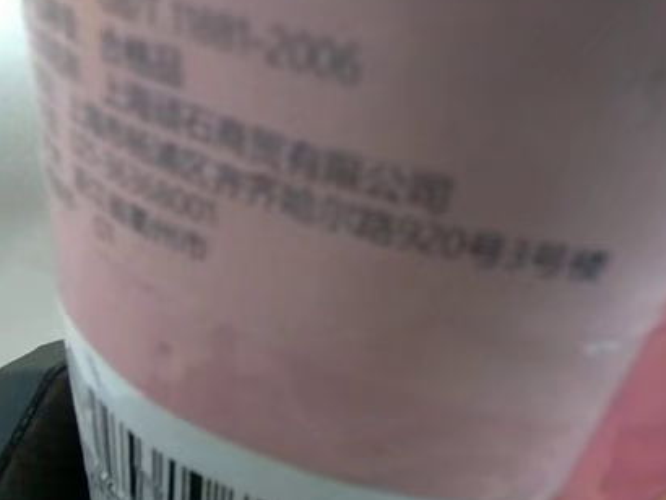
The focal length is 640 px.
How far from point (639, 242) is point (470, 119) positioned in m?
0.01

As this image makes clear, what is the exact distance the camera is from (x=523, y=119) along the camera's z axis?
0.127 ft

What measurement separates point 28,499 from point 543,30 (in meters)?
0.06

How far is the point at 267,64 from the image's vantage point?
0.04 meters

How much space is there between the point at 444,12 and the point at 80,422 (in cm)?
4.9

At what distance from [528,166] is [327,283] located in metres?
0.01

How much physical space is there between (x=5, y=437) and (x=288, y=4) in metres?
0.05

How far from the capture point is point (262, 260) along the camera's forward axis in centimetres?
4.5

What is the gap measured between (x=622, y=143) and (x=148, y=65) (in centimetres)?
3.1

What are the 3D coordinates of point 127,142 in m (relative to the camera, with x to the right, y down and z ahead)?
(-0.015, -0.008, 0.046)

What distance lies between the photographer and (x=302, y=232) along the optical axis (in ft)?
0.14

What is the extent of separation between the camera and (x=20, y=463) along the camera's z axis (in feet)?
0.20

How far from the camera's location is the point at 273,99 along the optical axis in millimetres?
41

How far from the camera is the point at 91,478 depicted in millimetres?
62

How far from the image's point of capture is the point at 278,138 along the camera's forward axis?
0.137 ft

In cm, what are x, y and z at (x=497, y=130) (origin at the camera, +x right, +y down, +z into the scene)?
(1.0, -0.7, 3.9)

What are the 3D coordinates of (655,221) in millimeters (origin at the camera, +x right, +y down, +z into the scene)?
(20, -2, 41)

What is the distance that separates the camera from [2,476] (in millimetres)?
57
